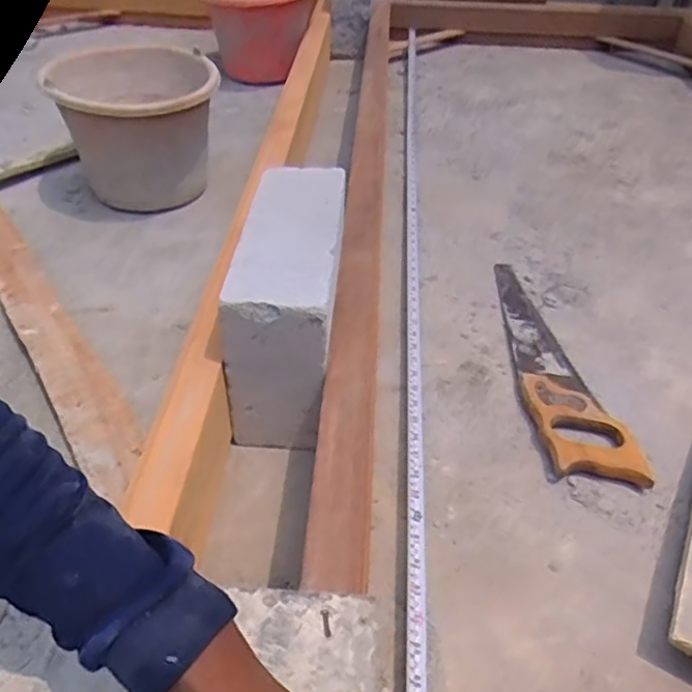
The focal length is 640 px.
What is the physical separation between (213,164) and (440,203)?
443mm

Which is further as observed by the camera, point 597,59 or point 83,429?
point 597,59

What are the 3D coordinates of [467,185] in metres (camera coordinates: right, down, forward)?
(0.228, -0.299, 1.203)

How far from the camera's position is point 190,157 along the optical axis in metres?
1.05

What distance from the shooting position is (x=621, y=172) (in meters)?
1.28

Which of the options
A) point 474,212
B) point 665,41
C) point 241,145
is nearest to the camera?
point 474,212

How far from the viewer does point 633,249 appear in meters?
1.06

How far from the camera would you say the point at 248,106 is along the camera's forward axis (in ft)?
4.97

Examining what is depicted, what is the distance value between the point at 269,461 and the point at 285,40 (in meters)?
1.12

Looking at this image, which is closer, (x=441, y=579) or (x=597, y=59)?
(x=441, y=579)

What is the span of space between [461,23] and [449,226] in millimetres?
1178

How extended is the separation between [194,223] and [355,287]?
17.32 inches

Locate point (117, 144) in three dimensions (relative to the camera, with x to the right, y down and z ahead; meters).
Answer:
(-0.357, -0.315, 1.004)

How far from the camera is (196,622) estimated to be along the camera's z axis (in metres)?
0.29

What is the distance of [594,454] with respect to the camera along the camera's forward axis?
2.252 ft

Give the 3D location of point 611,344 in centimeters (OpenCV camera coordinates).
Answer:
(36.0, -0.2, 87.0)

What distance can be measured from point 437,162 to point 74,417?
87.7 centimetres

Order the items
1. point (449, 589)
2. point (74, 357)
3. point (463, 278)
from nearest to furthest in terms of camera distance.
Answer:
point (449, 589)
point (74, 357)
point (463, 278)

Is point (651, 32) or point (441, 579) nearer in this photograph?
point (441, 579)

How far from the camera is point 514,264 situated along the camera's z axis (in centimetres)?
100.8

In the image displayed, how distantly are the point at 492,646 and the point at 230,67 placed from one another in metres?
1.51

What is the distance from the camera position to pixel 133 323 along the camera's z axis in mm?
861

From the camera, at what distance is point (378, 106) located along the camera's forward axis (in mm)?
1251
